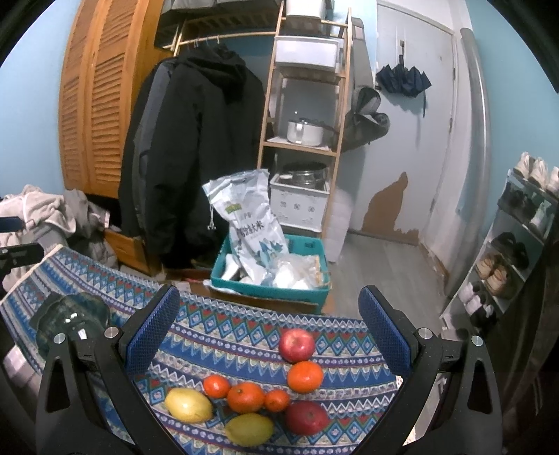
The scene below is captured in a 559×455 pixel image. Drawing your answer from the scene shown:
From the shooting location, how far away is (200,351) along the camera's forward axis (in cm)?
37.8

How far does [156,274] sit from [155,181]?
25.15 inches

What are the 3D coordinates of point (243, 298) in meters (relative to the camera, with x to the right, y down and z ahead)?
(-0.080, 0.213, 0.615)

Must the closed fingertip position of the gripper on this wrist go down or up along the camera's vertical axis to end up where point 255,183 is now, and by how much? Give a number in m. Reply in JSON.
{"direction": "up", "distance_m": 0.178}

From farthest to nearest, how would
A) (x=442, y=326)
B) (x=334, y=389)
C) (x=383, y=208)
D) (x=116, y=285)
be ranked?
1. (x=383, y=208)
2. (x=442, y=326)
3. (x=116, y=285)
4. (x=334, y=389)

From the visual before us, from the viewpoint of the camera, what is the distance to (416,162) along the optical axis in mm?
1313

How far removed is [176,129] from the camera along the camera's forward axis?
58.5cm

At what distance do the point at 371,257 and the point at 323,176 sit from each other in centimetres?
83.1

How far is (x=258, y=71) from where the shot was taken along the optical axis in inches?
33.78

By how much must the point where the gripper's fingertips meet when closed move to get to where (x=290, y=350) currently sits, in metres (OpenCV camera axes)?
(0.037, 0.198, 0.231)

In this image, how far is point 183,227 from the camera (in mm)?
772

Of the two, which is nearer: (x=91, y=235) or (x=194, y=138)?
(x=194, y=138)

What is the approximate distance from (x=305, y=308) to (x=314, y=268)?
0.141 m

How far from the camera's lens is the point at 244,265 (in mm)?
663

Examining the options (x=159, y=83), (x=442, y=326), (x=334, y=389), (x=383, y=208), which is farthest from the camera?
(x=383, y=208)

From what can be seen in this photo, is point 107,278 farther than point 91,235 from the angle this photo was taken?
No

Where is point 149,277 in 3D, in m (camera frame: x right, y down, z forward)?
(-0.646, 0.269, 1.002)

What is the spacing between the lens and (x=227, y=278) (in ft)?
2.139

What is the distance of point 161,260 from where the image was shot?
978 millimetres

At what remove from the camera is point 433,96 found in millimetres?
1041

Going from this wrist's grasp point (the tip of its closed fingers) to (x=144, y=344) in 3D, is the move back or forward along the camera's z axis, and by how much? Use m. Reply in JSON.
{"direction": "back", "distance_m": 0.062}

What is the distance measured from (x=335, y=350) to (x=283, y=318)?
0.142 meters

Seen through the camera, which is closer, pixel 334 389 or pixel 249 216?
pixel 334 389

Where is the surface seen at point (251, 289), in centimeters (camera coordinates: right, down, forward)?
(-5.3, 17.8, 59.5)

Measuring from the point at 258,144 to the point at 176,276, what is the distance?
2.295 feet

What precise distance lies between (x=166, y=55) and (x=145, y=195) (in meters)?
0.661

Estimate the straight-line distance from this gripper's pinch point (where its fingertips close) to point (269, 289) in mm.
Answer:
481
